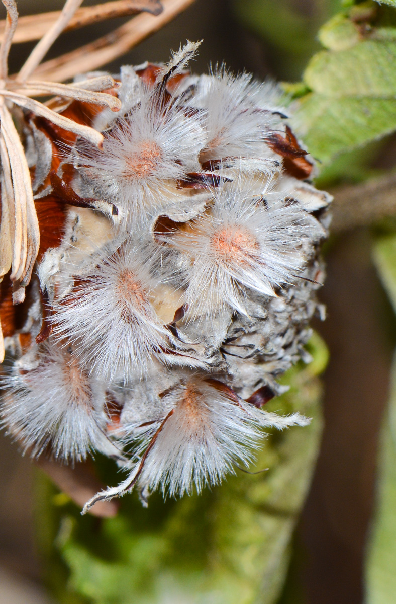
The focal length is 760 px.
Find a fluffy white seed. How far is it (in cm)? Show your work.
Pixel: (193, 439)
Edges: (84, 508), (298, 413)
Apparent size = √((298 − 84)² + (508 − 413)²) = 234 px
True size ≈ 2.2 cm
Depth = focal length × true size / apparent size = 760 × 2.2 / 234 = 7.1 cm
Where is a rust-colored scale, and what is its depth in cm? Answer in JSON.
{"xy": [290, 154], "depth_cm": 7.4}
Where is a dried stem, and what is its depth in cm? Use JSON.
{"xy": [70, 93], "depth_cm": 7.2}
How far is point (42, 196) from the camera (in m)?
0.071
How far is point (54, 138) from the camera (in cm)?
7.2
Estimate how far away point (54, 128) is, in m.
0.073
